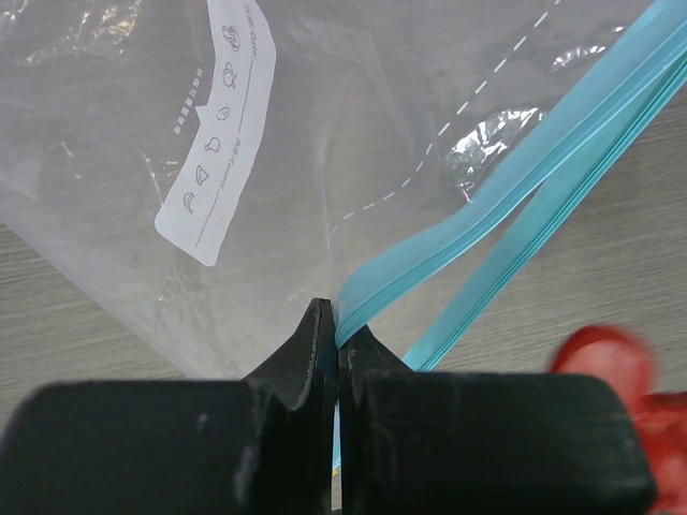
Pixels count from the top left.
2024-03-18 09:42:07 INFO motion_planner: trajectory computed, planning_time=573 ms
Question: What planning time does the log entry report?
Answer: The log entry reports a planning time of 573 ms.

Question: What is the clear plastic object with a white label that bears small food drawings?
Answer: A resealable plastic bag

Question: What is the distance between the camera and the bag near (214, 182) (cm)? Round it. Say it as you would aloud.
Answer: twenty-eight centimetres

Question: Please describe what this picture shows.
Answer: A black gripper is at the blue edge of a clear resealable plastic bag lying on a grey wood-grain surface, with a blurry red object at the lower right.

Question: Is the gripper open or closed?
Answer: The gripper is closed.

Question: i need the depth for point (160, 260)
In cm, please. Round it. Say it as you would aloud.
Answer: twenty-nine centimetres

Question: how far is the bag near (214, 182) from point (16, 145) in real life
In cm, please. Round it. Say it as you would aloud.
Answer: twelve centimetres

